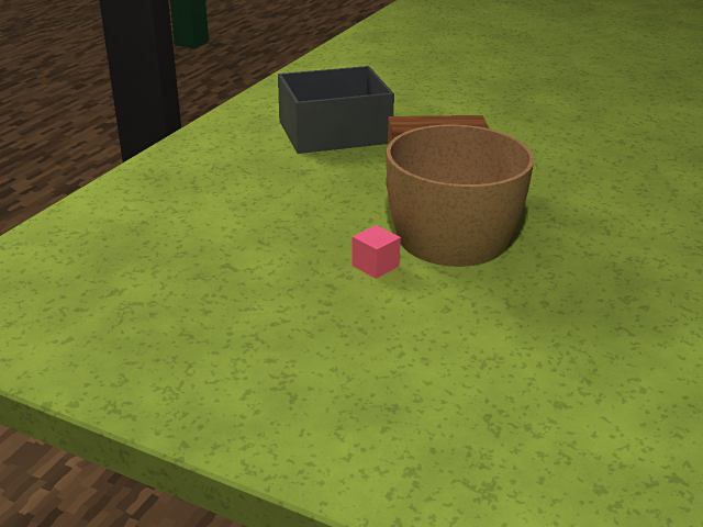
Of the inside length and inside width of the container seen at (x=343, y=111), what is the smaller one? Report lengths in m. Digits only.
0.073
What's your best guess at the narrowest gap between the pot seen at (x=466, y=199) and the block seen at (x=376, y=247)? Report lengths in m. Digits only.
0.011
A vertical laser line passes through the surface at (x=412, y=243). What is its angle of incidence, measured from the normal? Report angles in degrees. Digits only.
74
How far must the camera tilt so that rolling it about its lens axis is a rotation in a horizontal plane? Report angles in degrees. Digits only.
58
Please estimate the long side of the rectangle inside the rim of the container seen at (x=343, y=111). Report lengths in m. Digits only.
0.086
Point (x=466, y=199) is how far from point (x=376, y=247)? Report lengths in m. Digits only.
0.070
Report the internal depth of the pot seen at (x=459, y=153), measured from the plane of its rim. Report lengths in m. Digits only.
0.064
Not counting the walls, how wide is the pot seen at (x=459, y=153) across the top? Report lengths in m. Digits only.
0.100
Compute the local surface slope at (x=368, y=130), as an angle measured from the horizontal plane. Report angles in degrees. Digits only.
90
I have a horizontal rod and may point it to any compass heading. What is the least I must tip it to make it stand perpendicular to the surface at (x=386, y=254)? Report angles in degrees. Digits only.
0
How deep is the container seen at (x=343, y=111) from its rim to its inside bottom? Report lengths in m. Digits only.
0.046
